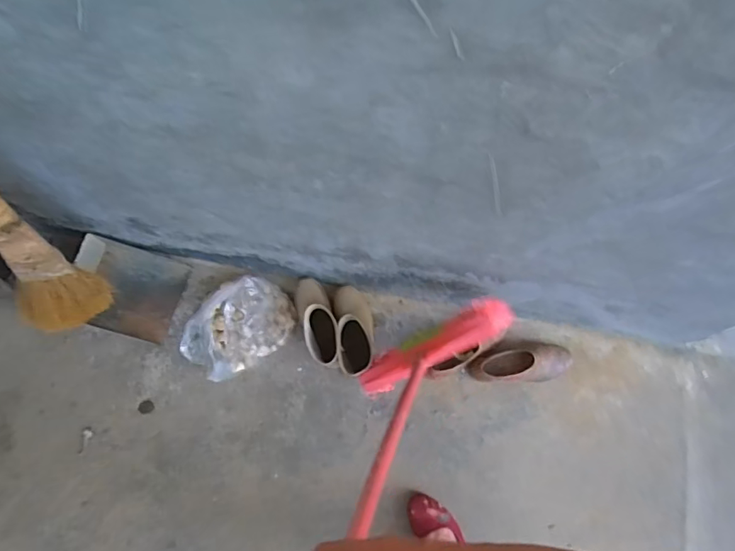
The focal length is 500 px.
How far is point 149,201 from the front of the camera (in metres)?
1.005

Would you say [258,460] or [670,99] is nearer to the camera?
[670,99]

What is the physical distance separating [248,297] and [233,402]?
0.849 feet

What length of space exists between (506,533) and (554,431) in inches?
9.30

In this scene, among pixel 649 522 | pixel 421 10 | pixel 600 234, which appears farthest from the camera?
pixel 649 522

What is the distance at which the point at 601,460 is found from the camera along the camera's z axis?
106.3cm

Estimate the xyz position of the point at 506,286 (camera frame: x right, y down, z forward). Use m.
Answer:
(0.282, 0.022, 1.011)

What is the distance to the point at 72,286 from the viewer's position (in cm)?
111.0

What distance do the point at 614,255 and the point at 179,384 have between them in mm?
967

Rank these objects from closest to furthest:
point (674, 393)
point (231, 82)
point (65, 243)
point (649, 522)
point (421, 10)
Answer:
point (421, 10)
point (231, 82)
point (649, 522)
point (674, 393)
point (65, 243)

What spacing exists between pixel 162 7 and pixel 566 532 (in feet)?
3.701

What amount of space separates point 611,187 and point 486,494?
738mm

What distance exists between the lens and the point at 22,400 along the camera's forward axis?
3.887 ft

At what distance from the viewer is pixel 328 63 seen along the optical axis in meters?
0.517

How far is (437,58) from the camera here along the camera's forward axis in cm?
48.0

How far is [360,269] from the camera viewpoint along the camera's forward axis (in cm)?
110.1

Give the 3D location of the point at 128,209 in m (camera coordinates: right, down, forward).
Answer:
(-0.522, -0.144, 1.087)

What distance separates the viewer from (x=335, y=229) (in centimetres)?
92.5

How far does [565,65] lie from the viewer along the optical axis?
44.6cm

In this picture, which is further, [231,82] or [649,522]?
[649,522]

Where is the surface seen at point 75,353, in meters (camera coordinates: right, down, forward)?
(-0.713, 0.192, 1.217)

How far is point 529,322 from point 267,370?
2.048ft

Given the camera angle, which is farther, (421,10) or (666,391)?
(666,391)
